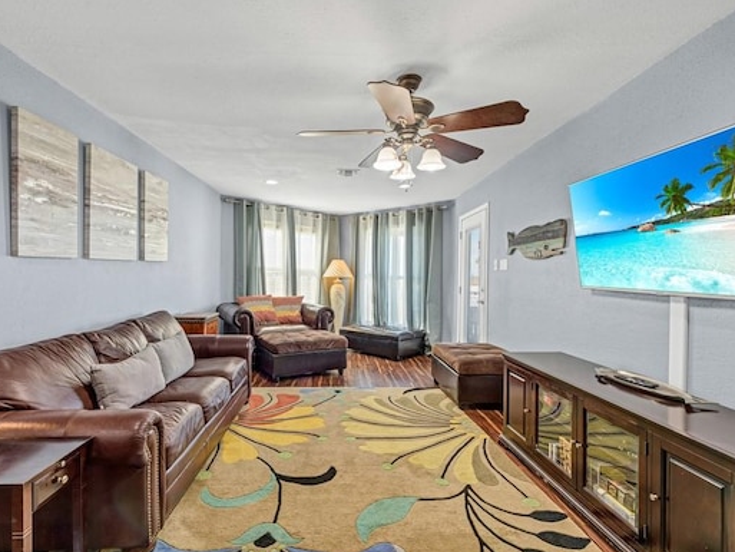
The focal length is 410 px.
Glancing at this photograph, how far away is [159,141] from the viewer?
366 centimetres

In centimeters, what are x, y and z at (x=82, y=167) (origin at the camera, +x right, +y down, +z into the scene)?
(-200, -76, 280)

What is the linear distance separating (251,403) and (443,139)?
291 centimetres

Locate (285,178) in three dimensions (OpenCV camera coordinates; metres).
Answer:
(-1.01, -1.19, 5.00)

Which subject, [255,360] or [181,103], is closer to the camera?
[181,103]

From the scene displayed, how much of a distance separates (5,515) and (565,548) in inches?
86.9

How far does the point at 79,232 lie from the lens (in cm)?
274

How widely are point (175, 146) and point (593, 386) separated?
12.6ft

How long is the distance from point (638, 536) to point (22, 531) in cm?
232

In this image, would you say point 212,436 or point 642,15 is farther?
point 212,436

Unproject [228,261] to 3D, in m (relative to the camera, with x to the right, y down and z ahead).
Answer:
(-2.15, -0.22, 6.25)

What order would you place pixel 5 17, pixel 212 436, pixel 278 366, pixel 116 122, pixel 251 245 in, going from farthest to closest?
pixel 251 245 → pixel 278 366 → pixel 116 122 → pixel 212 436 → pixel 5 17

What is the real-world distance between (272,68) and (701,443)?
2619 millimetres

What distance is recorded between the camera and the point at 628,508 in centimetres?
190

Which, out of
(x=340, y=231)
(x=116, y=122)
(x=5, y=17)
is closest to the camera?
(x=5, y=17)

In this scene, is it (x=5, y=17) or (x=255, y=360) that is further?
(x=255, y=360)

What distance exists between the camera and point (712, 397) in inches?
78.9

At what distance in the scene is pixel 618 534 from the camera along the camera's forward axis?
1911 mm

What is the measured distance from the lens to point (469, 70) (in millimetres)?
2432

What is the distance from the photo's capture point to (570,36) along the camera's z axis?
2109mm

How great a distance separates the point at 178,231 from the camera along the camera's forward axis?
4.53 m

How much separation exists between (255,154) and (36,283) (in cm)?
226

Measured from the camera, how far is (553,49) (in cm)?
223
